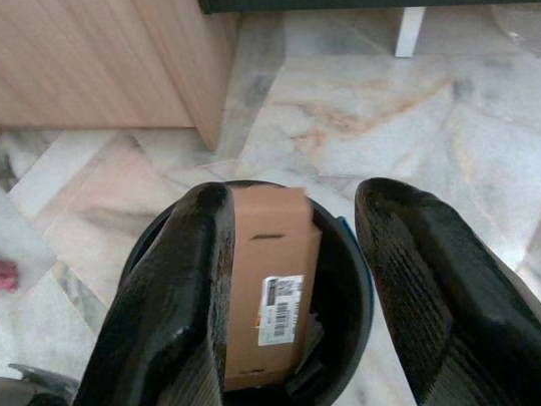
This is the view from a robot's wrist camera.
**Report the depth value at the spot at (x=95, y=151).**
92.9 cm

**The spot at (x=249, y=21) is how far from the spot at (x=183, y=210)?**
105.7 cm

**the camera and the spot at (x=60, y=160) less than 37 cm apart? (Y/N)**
N

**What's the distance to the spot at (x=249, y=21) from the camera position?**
102.6 cm

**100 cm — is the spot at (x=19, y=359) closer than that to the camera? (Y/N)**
Y

